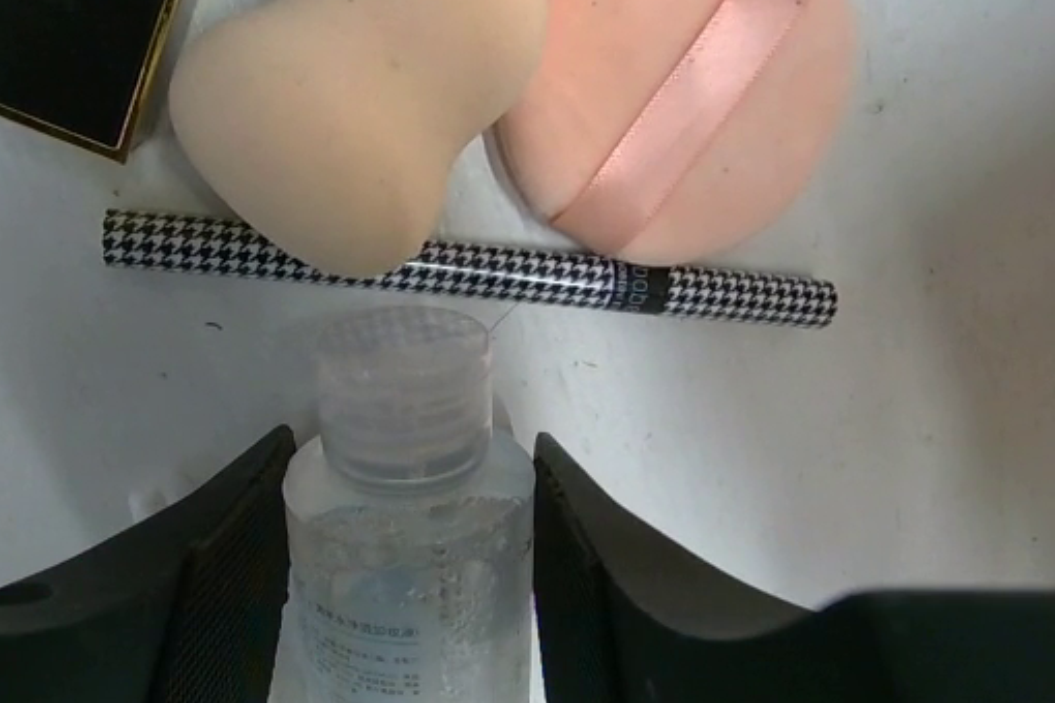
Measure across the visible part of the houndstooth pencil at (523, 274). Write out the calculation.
Physical span ≈ 13.0 cm
Endpoints: (104, 236), (835, 304)
Apparent span = √((835 - 104)² + (304 - 236)²) = 734 px
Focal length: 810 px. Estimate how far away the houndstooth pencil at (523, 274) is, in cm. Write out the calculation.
Depth = focal length × physical span / apparent span = 810 × 13.0 / 734 = 14.3 cm
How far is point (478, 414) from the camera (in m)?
0.13
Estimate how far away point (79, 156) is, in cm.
12.5
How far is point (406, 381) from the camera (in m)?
0.12
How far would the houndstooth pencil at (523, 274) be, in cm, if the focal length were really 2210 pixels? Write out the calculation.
Depth = focal length × physical span / apparent span = 2210 × 13.0 / 734 = 39.1 cm
